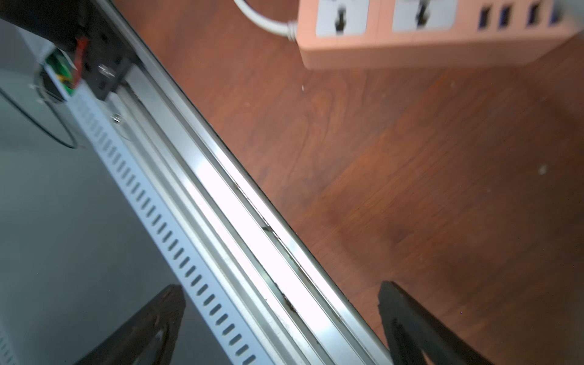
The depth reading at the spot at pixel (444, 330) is 6.5 cm.
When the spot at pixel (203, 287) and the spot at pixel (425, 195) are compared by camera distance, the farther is the spot at pixel (203, 287).
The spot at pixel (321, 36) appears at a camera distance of 14.6 cm.
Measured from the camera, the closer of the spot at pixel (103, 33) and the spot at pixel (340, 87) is the spot at pixel (340, 87).
